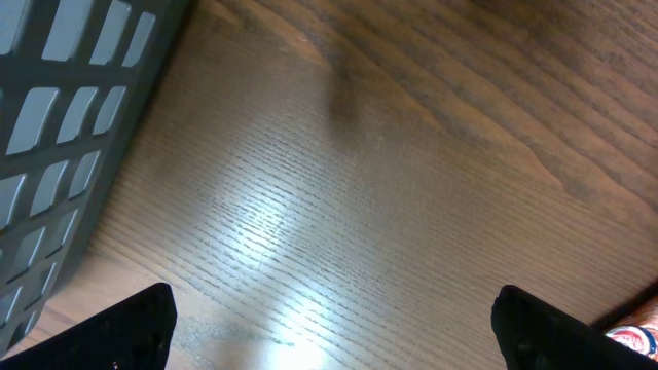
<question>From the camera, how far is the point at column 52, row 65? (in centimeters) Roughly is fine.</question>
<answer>11</answer>
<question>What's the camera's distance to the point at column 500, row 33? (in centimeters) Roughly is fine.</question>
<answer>19</answer>
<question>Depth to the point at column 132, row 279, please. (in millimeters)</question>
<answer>239</answer>
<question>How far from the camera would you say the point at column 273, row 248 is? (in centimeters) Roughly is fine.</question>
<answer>23</answer>
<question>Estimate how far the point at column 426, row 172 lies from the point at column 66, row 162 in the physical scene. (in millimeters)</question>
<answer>189</answer>
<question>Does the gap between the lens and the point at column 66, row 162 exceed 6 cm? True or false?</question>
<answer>True.</answer>
